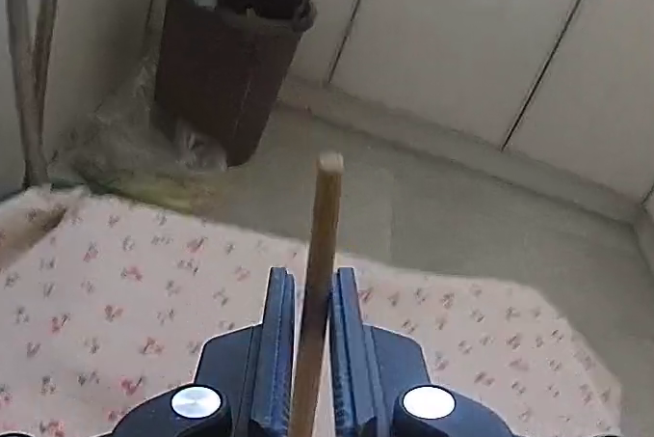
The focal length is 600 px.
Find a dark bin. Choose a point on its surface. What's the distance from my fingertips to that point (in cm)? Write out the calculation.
Where the fingertips would meet: at (311, 297), depth ≈ 13.1 cm
Dark bin: at (234, 27), depth ≈ 88.0 cm
Ahead = object depth − fingertip depth = 88.0 − 13.1 = 74.9 cm
Right of the fingertips ≈ -11.7 cm
Down from the fingertips ≈ -20.6 cm
Total distance = √(ahead² + right² + down²) = √(74.9² + (-11.7)² + (-20.6)²) = 78.6 cm
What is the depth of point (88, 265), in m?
0.449
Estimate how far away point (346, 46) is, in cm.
118.6
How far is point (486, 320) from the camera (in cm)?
52.6
